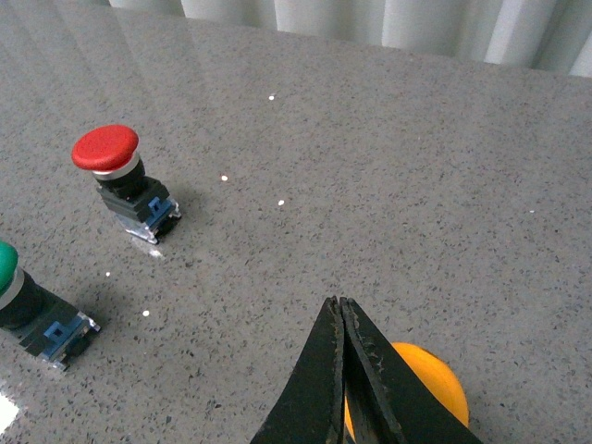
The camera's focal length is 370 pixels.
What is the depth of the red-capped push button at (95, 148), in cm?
22.1
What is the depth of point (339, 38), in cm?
47.5
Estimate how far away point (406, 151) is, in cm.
30.4
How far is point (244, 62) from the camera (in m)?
0.421
